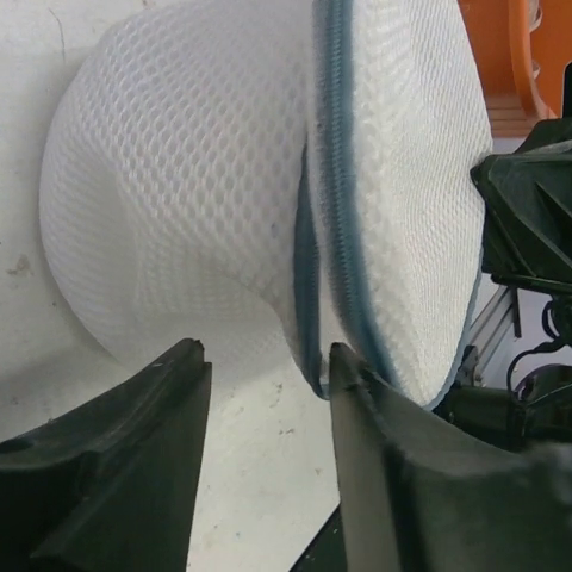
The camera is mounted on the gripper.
Please report the distance between the fingertips and the orange bin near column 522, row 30. Report lengths in inches.
Answer: Something like 12.0 inches.
